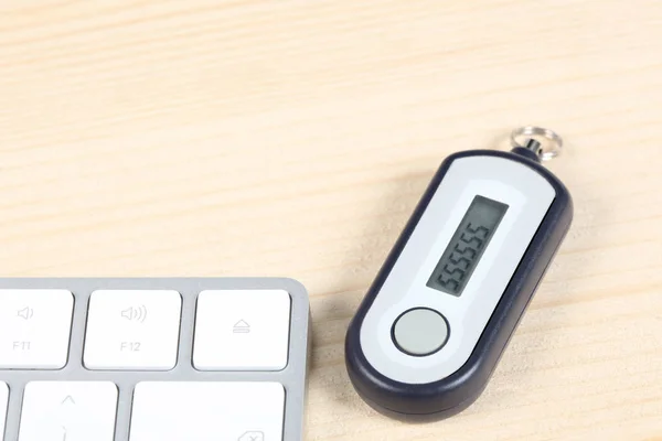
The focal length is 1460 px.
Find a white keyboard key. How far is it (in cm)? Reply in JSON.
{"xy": [132, 330], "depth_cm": 25.0}
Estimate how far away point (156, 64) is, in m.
0.299
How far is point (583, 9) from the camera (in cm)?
30.1
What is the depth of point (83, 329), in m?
0.251
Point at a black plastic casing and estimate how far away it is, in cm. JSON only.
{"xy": [493, 331], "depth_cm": 24.8}
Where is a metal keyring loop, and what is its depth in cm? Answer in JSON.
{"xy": [540, 132], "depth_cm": 28.1}
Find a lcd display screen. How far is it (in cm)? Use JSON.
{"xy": [467, 246], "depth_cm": 25.9}
